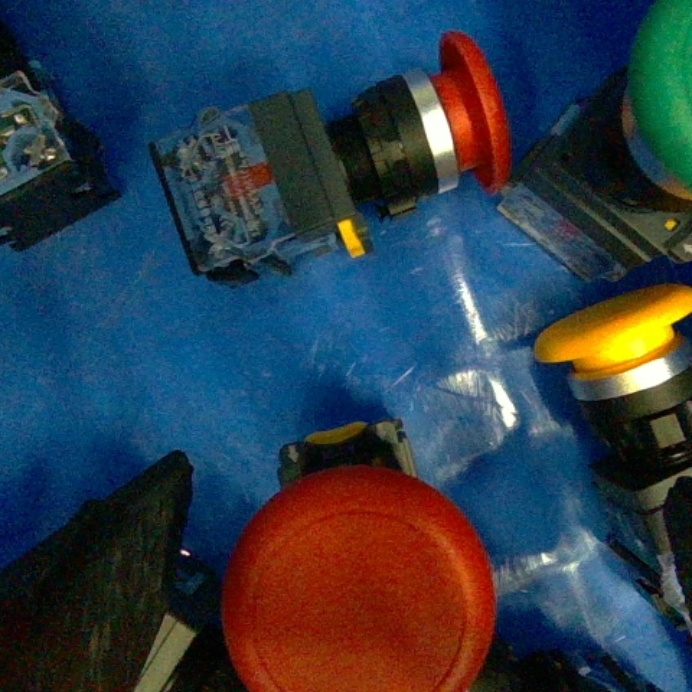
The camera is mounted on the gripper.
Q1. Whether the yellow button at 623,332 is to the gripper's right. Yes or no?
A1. yes

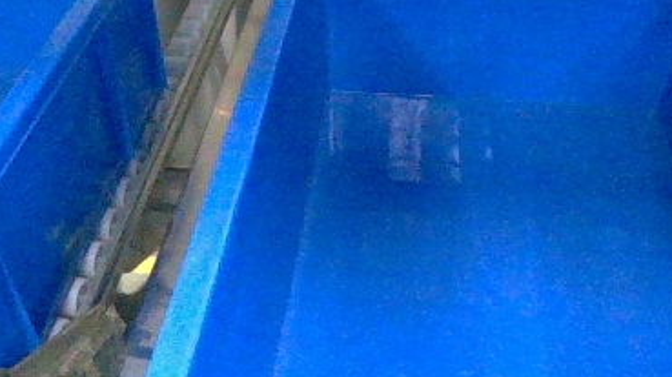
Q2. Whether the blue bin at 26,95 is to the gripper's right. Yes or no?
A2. no

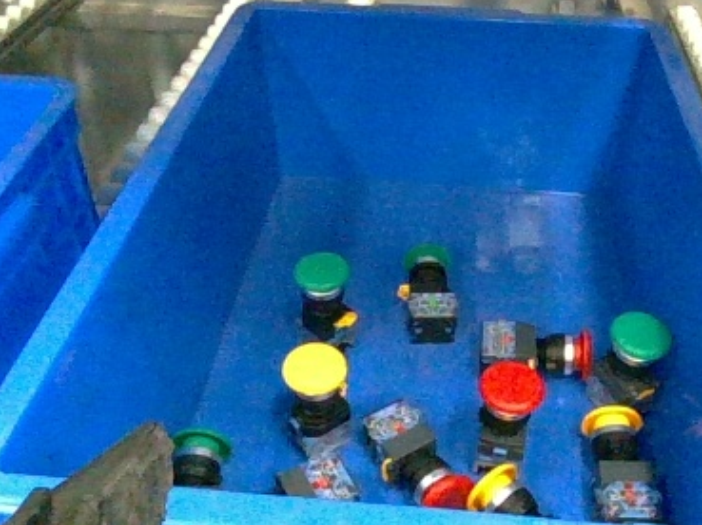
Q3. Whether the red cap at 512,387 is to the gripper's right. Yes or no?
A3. yes

